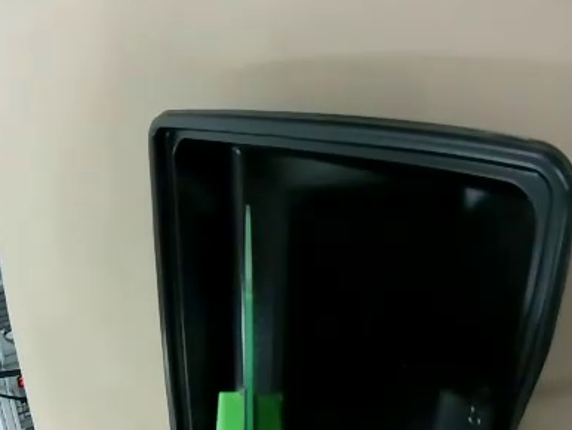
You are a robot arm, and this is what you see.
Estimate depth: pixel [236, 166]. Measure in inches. about 7.6in
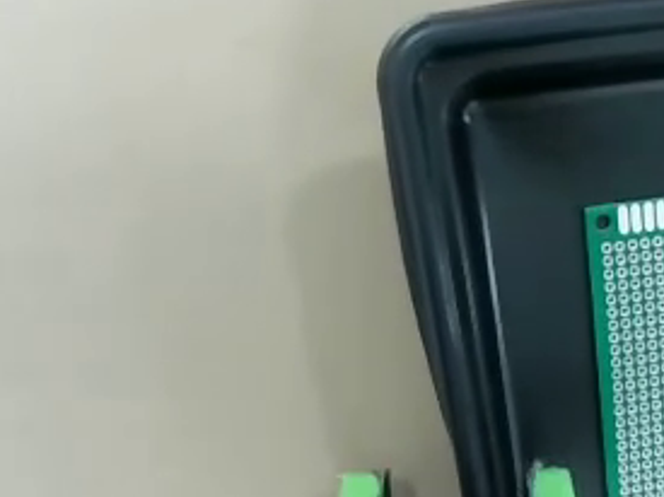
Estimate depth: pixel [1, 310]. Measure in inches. about 6.7in
